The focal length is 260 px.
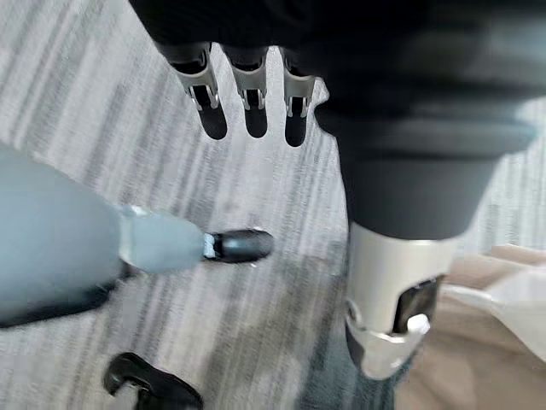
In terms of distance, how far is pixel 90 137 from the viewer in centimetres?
53.4

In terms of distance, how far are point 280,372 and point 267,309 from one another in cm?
13.3

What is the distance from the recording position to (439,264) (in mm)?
65

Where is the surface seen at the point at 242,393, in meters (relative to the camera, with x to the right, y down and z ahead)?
(-0.077, 0.371, 0.534)

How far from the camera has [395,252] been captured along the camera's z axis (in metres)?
0.06

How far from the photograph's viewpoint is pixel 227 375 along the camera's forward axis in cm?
53.4

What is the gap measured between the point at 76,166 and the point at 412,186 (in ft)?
2.13

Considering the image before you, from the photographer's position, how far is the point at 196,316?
537 mm

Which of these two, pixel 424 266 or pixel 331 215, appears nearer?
pixel 424 266

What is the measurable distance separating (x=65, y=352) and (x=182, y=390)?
242 mm

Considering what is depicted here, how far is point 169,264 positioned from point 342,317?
436 millimetres

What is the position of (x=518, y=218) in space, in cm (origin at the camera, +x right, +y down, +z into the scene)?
(61.8, 1.3, 66.9)

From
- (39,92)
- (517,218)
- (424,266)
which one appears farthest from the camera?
(517,218)

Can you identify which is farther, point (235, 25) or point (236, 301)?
point (236, 301)

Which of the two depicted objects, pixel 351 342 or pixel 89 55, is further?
pixel 89 55

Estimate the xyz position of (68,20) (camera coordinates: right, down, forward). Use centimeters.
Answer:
(-45.5, -41.5, 54.8)

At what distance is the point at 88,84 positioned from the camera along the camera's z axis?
54.3 centimetres

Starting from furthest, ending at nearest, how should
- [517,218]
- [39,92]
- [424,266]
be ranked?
[517,218] → [39,92] → [424,266]

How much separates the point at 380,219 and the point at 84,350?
663 mm

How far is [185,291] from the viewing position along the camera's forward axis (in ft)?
1.77

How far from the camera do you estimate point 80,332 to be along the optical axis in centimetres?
51.1

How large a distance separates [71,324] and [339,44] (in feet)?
2.21

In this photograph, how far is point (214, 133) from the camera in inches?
6.91
